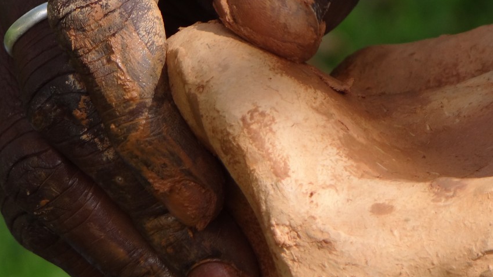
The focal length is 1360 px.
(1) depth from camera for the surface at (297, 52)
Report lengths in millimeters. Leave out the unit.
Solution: 290
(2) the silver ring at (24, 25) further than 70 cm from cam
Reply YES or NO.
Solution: NO
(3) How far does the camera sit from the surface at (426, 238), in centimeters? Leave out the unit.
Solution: 26.8
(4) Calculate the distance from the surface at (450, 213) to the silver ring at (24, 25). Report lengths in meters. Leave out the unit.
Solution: 0.105
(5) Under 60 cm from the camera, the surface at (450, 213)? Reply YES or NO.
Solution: YES
